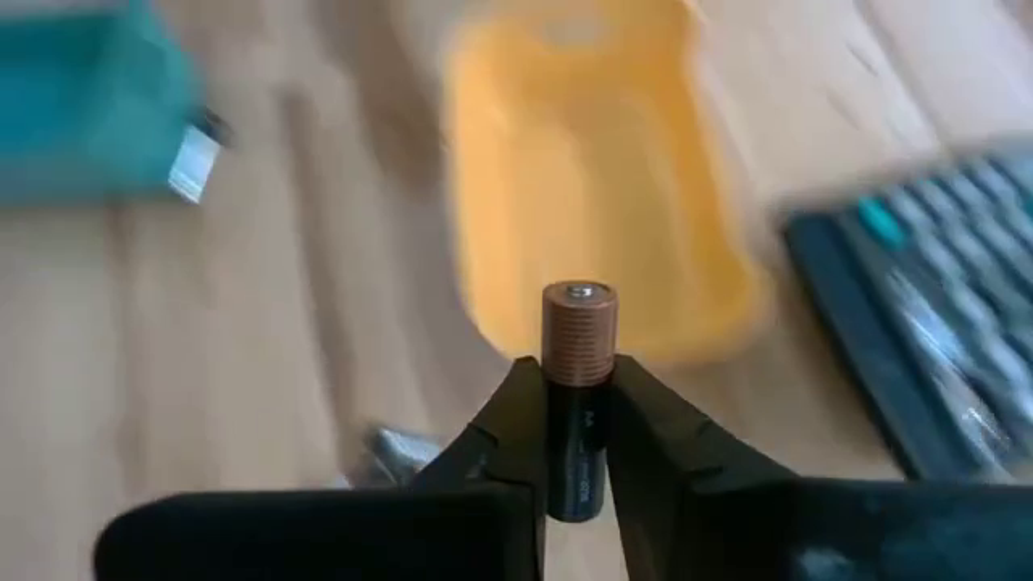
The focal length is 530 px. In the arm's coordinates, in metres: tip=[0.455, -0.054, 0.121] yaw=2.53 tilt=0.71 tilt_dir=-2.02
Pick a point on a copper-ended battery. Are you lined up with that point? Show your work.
Copper-ended battery: at (578, 304)
Where the gripper would land if lowered straight down: (574, 382)
Error right in the image ≈ 0.002 m
Error up in the image ≈ 0.010 m
Image right, in the arm's axes = (cos(yaw), sin(yaw)) = (cos(2.53), sin(2.53)) = (-0.819, 0.574)
Image up, in the arm's axes = (-sin(yaw), cos(yaw)) = (-0.574, -0.819)
Move = error right × image right + error up × image up = 0.002 × (-0.819, 0.574) + 0.010 × (-0.574, -0.819) = (-0.007, -0.007) m
Target = tip + move = (0.455, -0.054) + (-0.007, -0.007) = (0.448, -0.061) m
Distance to move = √((-0.007)² + (-0.007)²) = 0.010 m
Lined up (within 0.02 m)? 0.010 < 0.02, so yes
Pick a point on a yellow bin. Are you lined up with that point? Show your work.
Yellow bin: at (586, 192)
Where the gripper would land if lowered straight down: (574, 382)
Error right in the image ≈ 0.004 m
Error up in the image ≈ 0.113 m
Image right, in the arm's axes = (cos(yaw), sin(yaw)) = (cos(2.53), sin(2.53)) = (-0.819, 0.574)
Image up, in the arm's axes = (-sin(yaw), cos(yaw)) = (-0.574, -0.819)
Move = error right × image right + error up × image up = 0.004 × (-0.819, 0.574) + 0.113 × (-0.574, -0.819) = (-0.068, -0.090) m
Target = tip + move = (0.455, -0.054) + (-0.068, -0.090) = (0.387, -0.144) m
Distance to move = √((-0.068)² + (-0.090)²) = 0.113 m
Lined up (within 0.02 m)? 0.113 ≥ 0.02, so no
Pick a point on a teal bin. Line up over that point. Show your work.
Teal bin: at (105, 129)
Where the gripper would land if lowered straight down: (574, 382)
Error right in the image ≈ -0.210 m
Error up in the image ≈ 0.127 m
Image right, in the arm's axes = (cos(yaw), sin(yaw)) = (cos(2.53), sin(2.53)) = (-0.819, 0.574)
Image up, in the arm's axes = (-sin(yaw), cos(yaw)) = (-0.574, -0.819)
Move = error right × image right + error up × image up = -0.210 × (-0.819, 0.574) + 0.127 × (-0.574, -0.819) = (0.099, -0.225) m
Target = tip + move = (0.455, -0.054) + (0.099, -0.225) = (0.554, -0.279) m
Distance to move = √(0.099² + (-0.225)²) = 0.246 m
Lined up before the move (within 0.02 m)? 0.246 ≥ 0.02, so no
